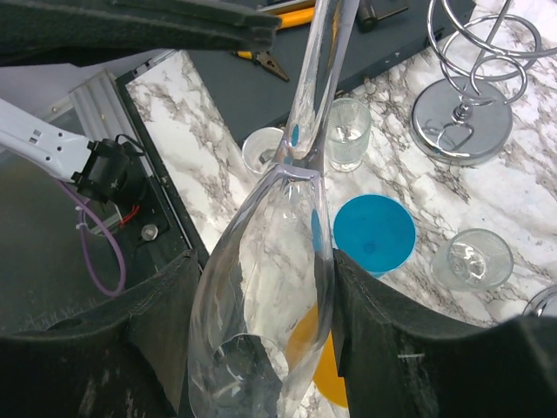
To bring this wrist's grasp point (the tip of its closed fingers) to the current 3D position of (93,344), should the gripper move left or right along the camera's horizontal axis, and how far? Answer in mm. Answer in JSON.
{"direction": "left", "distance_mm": 27}

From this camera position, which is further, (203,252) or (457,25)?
(203,252)

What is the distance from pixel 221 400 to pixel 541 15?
739 millimetres

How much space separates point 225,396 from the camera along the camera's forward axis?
12.5 centimetres

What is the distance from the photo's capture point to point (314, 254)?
0.12 m

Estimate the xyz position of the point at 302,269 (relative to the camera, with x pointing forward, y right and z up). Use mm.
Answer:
(123, 8, -21)

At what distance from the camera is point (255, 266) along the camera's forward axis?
4.74 inches

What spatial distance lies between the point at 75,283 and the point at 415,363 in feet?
2.16

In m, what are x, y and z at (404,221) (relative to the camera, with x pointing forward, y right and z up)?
(0.354, 0.128, -0.010)

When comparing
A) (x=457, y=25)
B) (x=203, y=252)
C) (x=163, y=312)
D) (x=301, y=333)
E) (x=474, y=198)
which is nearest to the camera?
(x=163, y=312)

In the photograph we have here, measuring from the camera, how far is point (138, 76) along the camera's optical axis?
0.70m

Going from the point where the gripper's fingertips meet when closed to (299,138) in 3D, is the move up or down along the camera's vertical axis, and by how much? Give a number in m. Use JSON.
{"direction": "up", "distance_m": 0.043}

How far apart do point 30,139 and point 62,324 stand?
0.44 m

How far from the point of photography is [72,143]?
0.45 m

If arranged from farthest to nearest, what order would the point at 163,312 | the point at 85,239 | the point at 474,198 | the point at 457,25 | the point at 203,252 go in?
the point at 85,239, the point at 203,252, the point at 474,198, the point at 457,25, the point at 163,312

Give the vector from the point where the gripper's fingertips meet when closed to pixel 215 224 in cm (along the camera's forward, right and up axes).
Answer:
(41.9, -10.3, -0.2)

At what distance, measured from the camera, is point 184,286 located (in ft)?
0.37

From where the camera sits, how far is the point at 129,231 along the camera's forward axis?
59.0cm

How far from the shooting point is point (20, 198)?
0.66m

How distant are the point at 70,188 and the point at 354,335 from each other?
57.5 centimetres

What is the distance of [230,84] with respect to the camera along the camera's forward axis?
0.59 m

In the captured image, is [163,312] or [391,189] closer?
[163,312]

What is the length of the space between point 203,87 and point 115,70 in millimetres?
222

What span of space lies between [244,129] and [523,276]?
45.8cm

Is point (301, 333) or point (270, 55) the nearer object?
point (301, 333)

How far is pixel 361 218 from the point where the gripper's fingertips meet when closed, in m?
0.24

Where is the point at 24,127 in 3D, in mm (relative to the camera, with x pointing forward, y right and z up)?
(409, -311, 102)
